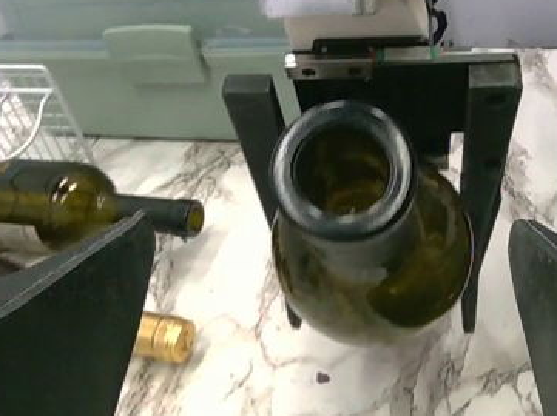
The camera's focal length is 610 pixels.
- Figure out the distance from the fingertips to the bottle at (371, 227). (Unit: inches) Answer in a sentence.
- The separation between the fingertips and the bottle at (371, 227) measures 1.4 inches.
